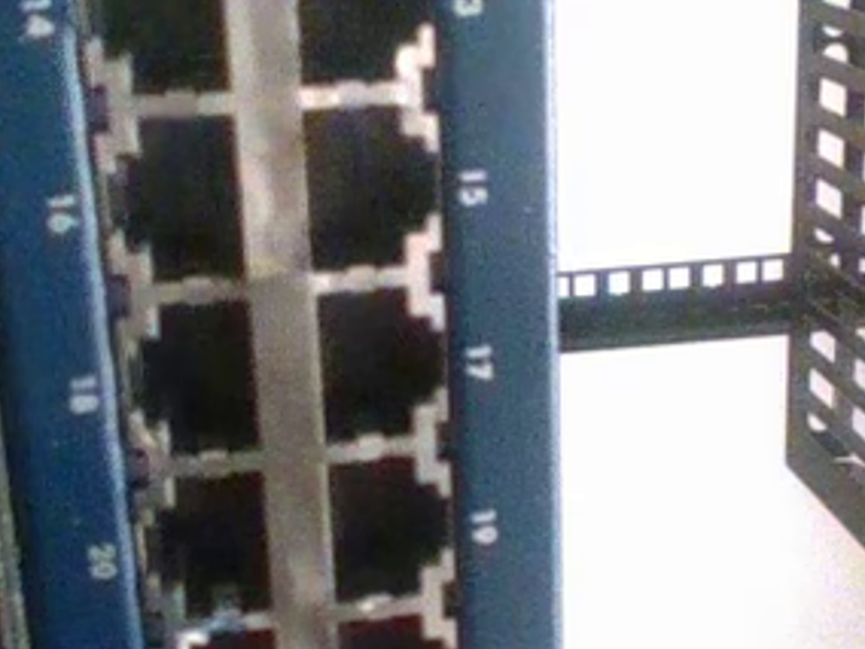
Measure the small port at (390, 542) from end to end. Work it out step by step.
Physical size ~ 1.1 cm
Edges: (386, 461), (393, 592)
Apparent size = sqrt((393 - 386)**2 + (592 - 461)**2) = 131 px
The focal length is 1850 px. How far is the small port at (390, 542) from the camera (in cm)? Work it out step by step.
Distance from the camera = focal length * physical size / apparent size = 1850 * 1.1 / 131 = 15.5 cm
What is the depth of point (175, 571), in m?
0.155
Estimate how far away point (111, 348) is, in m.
0.145
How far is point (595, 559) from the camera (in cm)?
332.4
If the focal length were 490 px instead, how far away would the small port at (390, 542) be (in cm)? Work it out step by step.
Distance from the camera = focal length * physical size / apparent size = 490 * 1.1 / 131 = 4.1 cm
